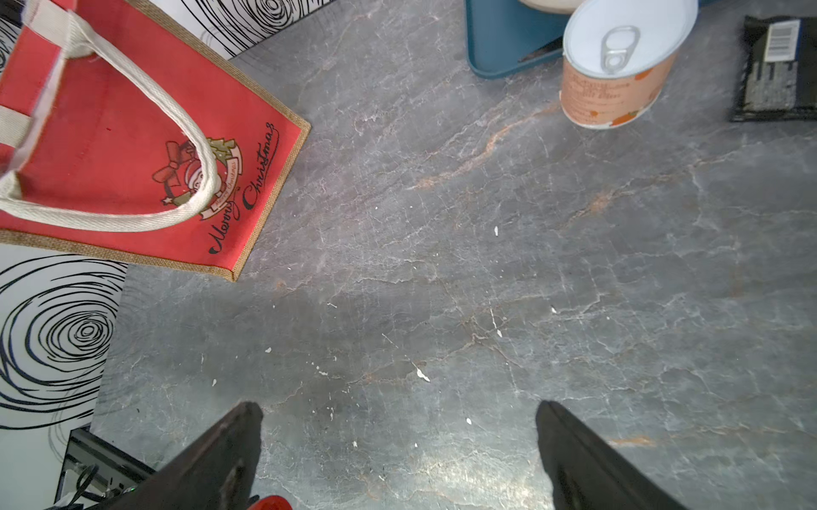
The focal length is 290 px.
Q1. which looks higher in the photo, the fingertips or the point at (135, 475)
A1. the fingertips

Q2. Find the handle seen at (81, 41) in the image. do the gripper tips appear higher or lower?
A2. lower

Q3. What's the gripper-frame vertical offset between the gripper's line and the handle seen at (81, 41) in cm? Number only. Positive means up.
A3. 12.7

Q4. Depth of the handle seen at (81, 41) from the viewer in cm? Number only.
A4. 22.2

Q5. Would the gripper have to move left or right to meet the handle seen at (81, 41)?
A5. left

